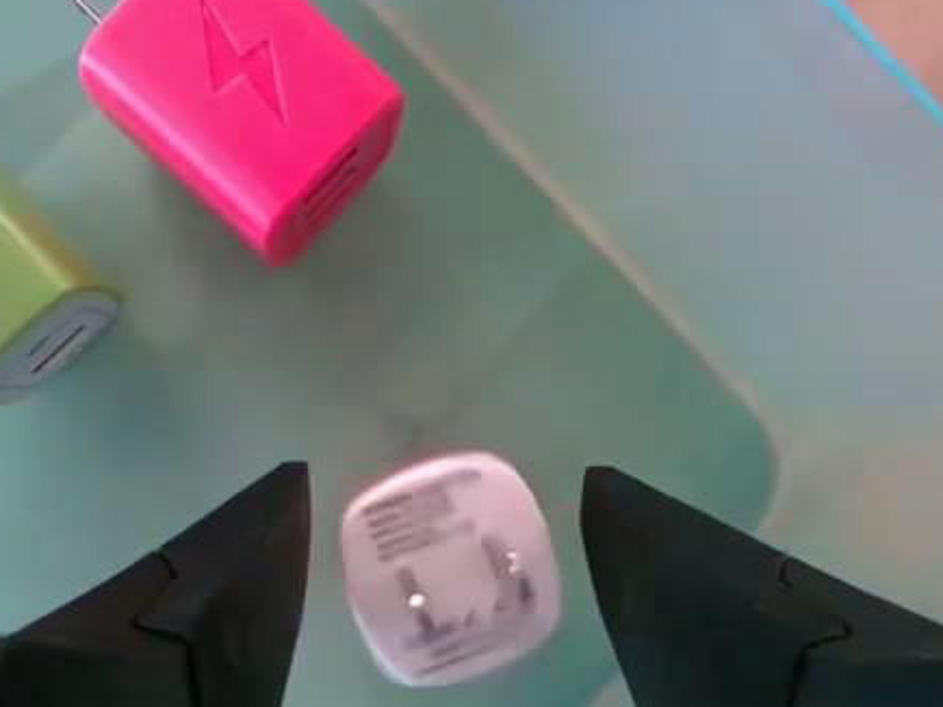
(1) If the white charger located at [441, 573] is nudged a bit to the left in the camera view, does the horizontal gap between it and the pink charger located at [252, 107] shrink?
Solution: Yes.
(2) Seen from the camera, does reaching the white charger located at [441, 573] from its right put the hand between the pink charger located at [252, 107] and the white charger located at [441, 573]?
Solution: No.
